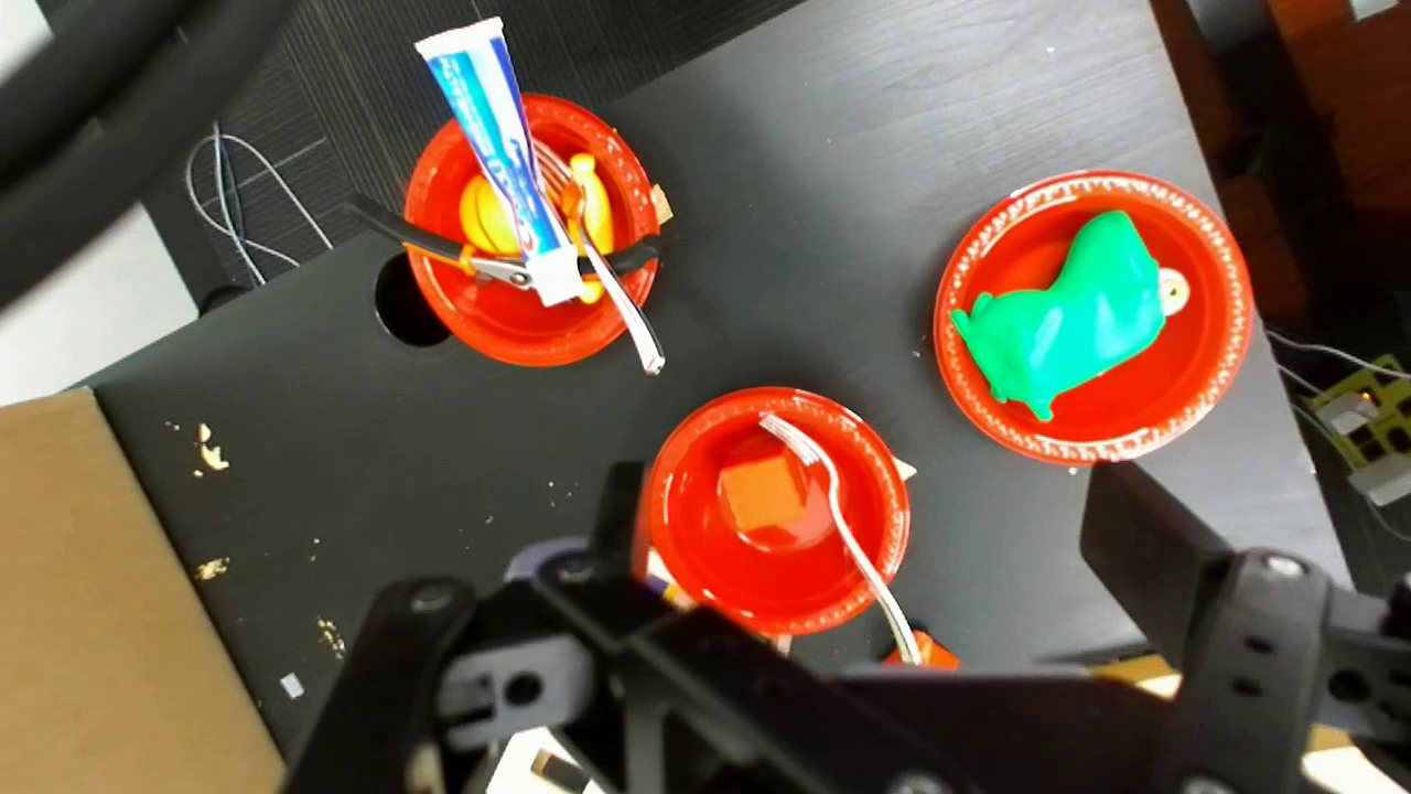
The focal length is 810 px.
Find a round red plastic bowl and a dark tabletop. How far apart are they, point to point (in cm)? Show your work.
Round red plastic bowl: pixel (1196, 352), depth ≈ 50.2 cm
Dark tabletop: pixel (794, 233), depth ≈ 54.6 cm
Offset in the image plane ≈ 25.8 cm
Depth offset = 54.6 - 50.2 = 4.4 cm
Total distance = √(offset in the image plane² + depth offset²) = √(25.8² + 4.4²) = 26.2 cm
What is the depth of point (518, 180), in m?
0.483
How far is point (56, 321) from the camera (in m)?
1.178
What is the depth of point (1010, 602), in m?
0.583
